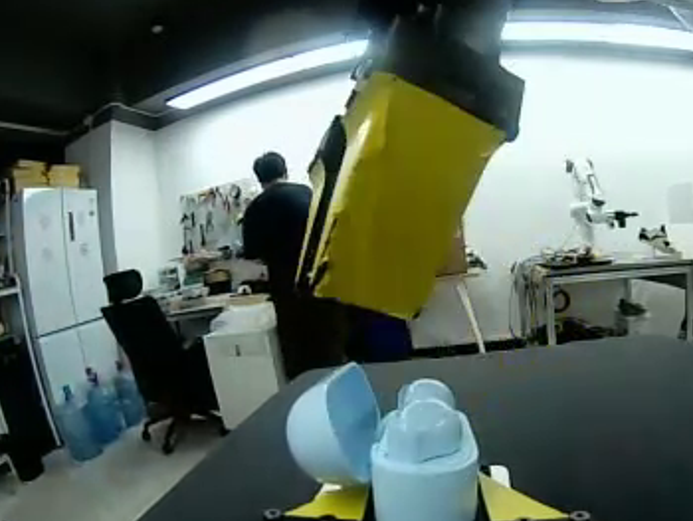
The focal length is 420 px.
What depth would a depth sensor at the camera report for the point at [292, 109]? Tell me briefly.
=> Looks like 3.42 metres.
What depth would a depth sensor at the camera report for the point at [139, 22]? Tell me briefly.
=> Looks like 2.97 metres.
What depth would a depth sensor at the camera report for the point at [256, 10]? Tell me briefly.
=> Looks like 2.96 metres.
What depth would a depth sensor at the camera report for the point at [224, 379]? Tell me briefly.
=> Looks like 2.30 metres.
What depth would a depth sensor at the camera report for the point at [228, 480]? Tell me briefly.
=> Looks like 0.37 metres.
